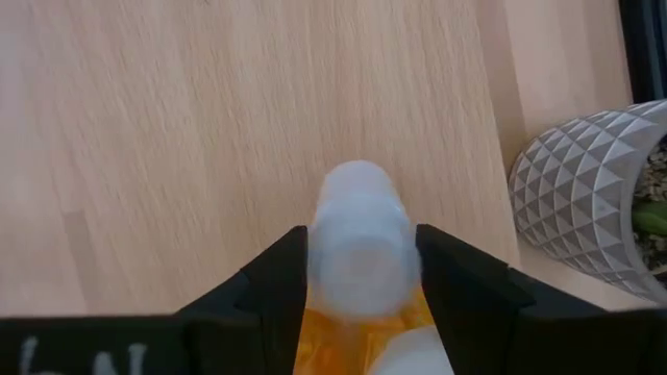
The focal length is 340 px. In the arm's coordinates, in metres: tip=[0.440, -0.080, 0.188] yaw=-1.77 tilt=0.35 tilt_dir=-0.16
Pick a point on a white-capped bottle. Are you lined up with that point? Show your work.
White-capped bottle: at (360, 245)
Spot straight below the gripper: (365, 244)
Offset right in the picture ≈ -0.003 m
Offset up in the picture ≈ 0.003 m
Picture right, in the arm's axes = (cos(yaw), sin(yaw)) = (cos(-1.77), sin(-1.77)) = (-0.198, -0.980)
Picture up, in the arm's axes = (-sin(yaw), cos(yaw)) = (0.980, -0.198)
Move = offset right × picture right + offset up × picture up = -0.003 × (-0.198, -0.980) + 0.003 × (0.980, -0.198) = (0.004, 0.002) m
Target = tip + move = (0.440, -0.080) + (0.004, 0.002) = (0.444, -0.078) m
Length of the move = √(0.004² + 0.002²) = 0.004 m
Lined up (within 0.02 m)? 0.004 < 0.02, so yes
